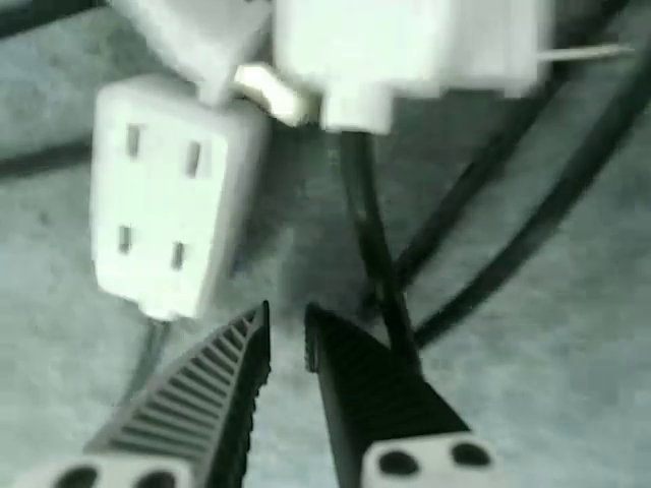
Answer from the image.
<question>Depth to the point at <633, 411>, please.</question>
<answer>12.2 centimeters</answer>
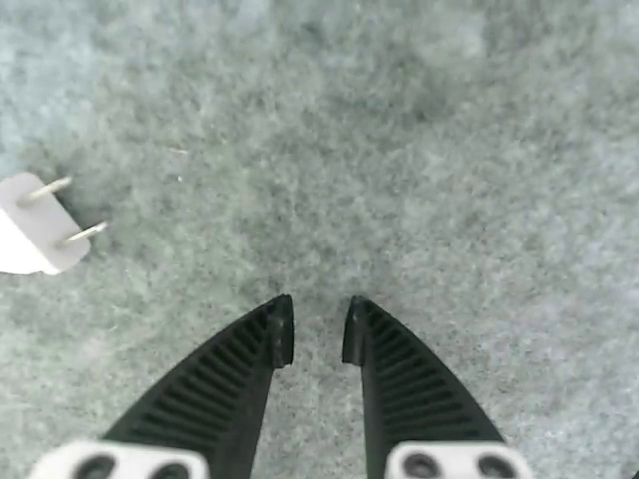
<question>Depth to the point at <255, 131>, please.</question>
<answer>10.9 centimeters</answer>
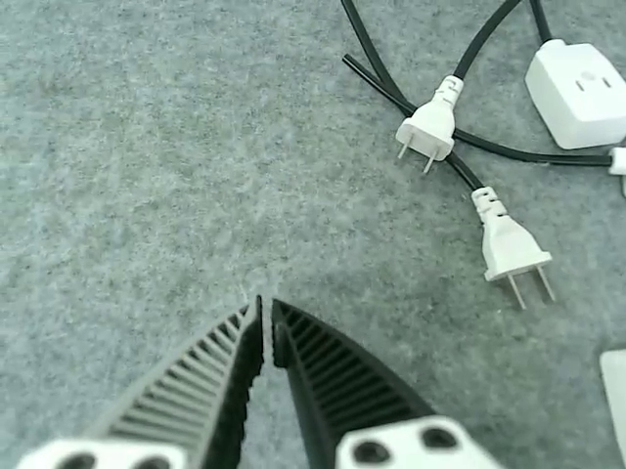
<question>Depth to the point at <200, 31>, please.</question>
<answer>23.8 centimeters</answer>
